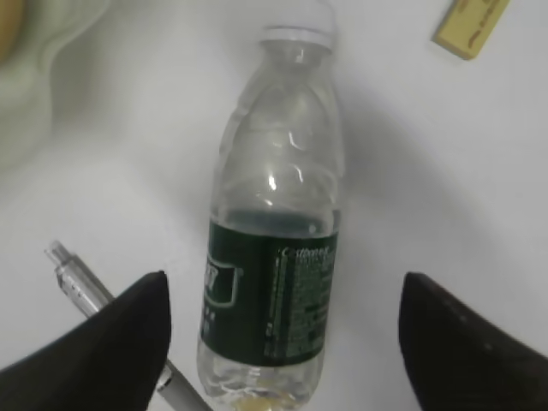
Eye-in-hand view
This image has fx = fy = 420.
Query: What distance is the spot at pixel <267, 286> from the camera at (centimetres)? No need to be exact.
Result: 17
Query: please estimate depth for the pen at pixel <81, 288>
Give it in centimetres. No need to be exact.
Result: 22
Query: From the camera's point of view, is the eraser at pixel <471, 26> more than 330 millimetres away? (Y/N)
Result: N
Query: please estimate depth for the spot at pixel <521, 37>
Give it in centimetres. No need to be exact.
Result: 21
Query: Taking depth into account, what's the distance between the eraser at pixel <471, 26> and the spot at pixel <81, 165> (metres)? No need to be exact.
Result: 0.20
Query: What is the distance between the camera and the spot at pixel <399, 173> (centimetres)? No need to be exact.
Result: 22
